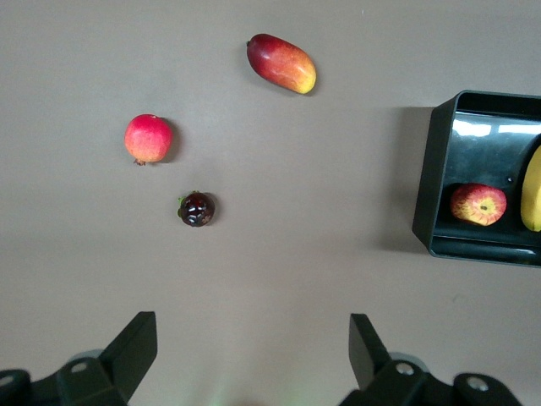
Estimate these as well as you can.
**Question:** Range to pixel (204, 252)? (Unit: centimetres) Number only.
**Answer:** 61.9

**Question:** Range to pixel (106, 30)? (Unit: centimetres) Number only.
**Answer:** 55.7

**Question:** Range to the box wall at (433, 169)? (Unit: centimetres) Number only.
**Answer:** 50.9

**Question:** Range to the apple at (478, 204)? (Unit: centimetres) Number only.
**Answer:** 50.4

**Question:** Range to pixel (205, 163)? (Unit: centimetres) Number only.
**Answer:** 58.9

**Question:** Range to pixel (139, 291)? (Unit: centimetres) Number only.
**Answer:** 64.2

